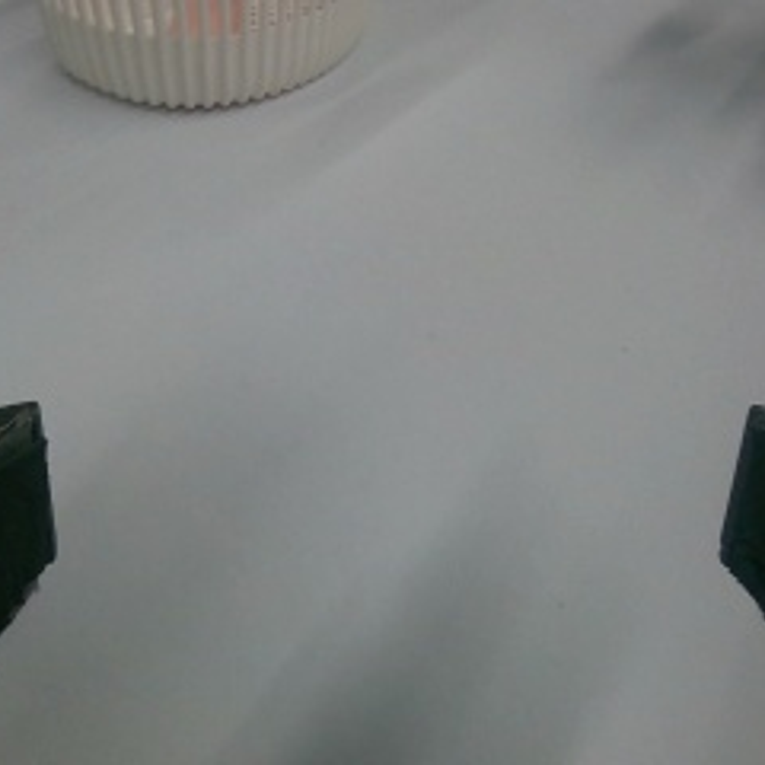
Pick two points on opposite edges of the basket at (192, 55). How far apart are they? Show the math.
Actual size ≈ 12.0 cm
Edge pixels: (55, 54), (345, 54)
Size in pixels = 345 - 55 = 290 px
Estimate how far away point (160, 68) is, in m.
0.261
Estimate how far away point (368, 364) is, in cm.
20.8
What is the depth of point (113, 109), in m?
0.283
